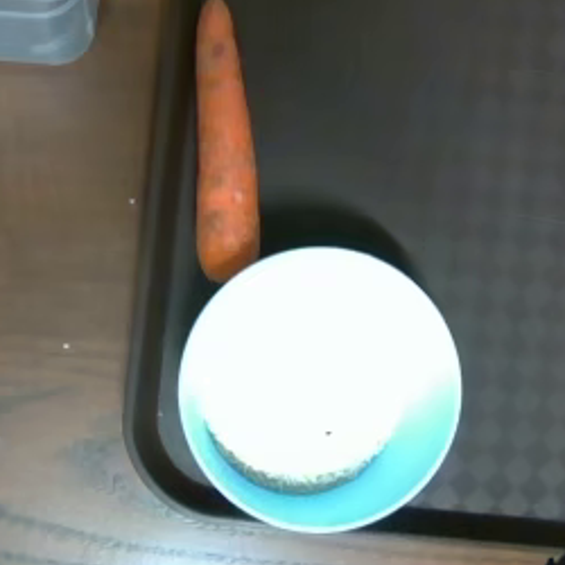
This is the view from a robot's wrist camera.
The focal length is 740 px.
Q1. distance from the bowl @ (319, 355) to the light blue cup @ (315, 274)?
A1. About 0.042 metres apart.

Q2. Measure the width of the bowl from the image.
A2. Something like 0.120 metres.

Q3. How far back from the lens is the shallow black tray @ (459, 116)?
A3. The camera is 0.360 metres from the shallow black tray @ (459, 116).

